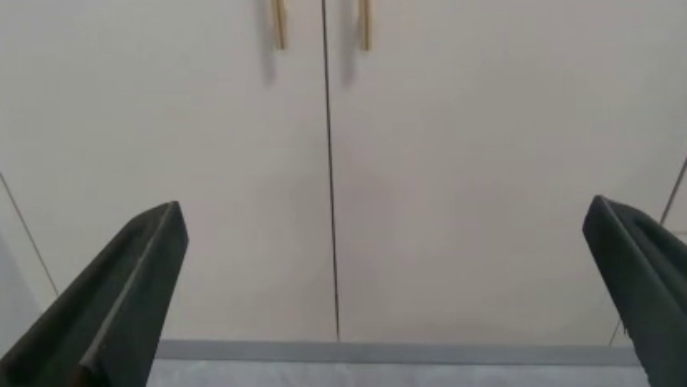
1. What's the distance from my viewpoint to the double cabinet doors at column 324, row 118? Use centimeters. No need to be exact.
60 cm from the camera.
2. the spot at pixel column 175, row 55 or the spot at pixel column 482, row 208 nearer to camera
The spot at pixel column 175, row 55 is the nearer one.
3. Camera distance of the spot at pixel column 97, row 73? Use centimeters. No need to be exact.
I'd say 58 cm.
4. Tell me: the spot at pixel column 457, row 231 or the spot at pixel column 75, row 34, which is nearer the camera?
The spot at pixel column 75, row 34 is closest.
